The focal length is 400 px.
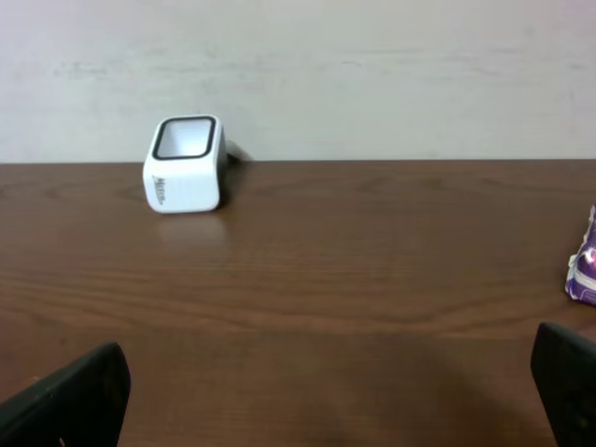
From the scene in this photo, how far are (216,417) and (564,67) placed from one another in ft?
1.86

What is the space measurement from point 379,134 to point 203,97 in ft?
0.86

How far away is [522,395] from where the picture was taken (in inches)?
10.29

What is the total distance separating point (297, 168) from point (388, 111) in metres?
0.15

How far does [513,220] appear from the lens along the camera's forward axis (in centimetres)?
44.1

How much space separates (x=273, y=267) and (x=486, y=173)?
1.114ft

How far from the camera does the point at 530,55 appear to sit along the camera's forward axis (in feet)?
1.63

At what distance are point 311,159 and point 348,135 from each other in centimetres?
6.8

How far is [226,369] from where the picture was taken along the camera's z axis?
30.1 cm

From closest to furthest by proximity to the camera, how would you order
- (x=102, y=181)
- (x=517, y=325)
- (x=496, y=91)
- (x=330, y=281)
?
1. (x=517, y=325)
2. (x=330, y=281)
3. (x=496, y=91)
4. (x=102, y=181)

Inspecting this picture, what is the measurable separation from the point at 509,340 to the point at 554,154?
0.39m

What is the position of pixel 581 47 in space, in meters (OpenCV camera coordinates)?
(0.357, -0.221, 0.484)

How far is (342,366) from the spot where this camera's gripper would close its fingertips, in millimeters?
214

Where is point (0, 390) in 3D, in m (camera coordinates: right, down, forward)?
(-0.215, 0.121, 0.300)

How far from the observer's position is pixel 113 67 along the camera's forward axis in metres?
0.58

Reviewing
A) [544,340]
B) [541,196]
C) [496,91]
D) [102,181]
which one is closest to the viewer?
[544,340]

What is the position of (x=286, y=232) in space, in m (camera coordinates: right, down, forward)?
(-0.013, 0.010, 0.454)

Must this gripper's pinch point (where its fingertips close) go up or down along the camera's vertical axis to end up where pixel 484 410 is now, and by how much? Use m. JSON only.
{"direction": "down", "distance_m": 0.087}

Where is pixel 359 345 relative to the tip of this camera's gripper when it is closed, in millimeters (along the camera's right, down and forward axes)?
(43, 60, 214)

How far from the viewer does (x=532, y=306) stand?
12.96 inches

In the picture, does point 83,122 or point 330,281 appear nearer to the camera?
point 330,281

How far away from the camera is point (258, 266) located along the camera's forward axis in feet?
1.33

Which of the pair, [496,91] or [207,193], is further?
[496,91]

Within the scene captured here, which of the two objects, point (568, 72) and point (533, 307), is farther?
point (568, 72)

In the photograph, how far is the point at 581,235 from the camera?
40.8 cm

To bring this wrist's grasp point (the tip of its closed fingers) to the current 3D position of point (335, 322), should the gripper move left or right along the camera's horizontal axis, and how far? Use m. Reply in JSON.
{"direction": "right", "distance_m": 0.027}

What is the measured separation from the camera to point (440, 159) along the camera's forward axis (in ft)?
1.93
